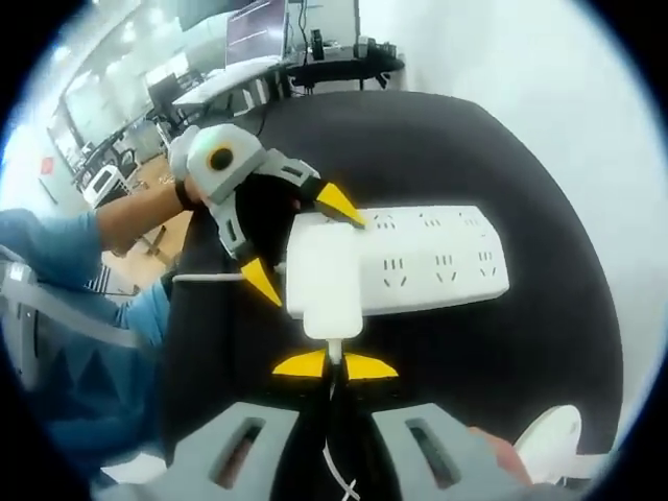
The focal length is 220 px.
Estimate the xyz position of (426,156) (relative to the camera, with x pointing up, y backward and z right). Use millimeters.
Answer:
(151, -301, 141)

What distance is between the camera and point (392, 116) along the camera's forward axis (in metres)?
0.384

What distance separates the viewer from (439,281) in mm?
164

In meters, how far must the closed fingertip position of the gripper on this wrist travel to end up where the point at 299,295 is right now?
0.060

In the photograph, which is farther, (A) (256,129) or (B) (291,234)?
(A) (256,129)

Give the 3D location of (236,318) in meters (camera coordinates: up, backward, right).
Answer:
(-0.064, -0.191, -0.096)

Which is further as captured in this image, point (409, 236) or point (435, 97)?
point (435, 97)

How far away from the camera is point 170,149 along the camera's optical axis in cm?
15.6

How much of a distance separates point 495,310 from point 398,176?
204 millimetres

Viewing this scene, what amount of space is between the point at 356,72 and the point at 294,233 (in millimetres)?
1227

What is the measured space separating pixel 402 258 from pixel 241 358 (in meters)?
0.167

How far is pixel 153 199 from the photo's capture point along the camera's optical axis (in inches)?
8.89

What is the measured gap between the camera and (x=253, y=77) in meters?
0.377

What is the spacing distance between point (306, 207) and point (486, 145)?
0.382 meters

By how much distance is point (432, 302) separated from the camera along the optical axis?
0.161m

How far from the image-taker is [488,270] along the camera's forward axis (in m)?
0.162

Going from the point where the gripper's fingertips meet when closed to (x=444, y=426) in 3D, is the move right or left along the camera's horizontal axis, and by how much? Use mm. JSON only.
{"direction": "right", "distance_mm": 20}

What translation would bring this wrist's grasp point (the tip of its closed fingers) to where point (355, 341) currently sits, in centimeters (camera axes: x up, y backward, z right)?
(-2.0, -4.6, 0.5)

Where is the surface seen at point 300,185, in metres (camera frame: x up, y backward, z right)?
(0.061, -0.193, -0.033)

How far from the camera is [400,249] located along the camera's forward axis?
177 mm

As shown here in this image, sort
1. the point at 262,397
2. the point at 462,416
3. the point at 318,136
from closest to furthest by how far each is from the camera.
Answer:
the point at 262,397
the point at 462,416
the point at 318,136

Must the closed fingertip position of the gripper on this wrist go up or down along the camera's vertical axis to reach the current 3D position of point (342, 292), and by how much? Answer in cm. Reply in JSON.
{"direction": "up", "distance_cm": 3.5}

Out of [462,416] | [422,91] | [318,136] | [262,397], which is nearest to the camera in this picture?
[262,397]

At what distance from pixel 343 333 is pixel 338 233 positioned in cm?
5.7

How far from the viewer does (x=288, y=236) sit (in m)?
0.226

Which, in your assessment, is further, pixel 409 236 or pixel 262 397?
pixel 409 236

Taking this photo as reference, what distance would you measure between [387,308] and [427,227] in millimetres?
83
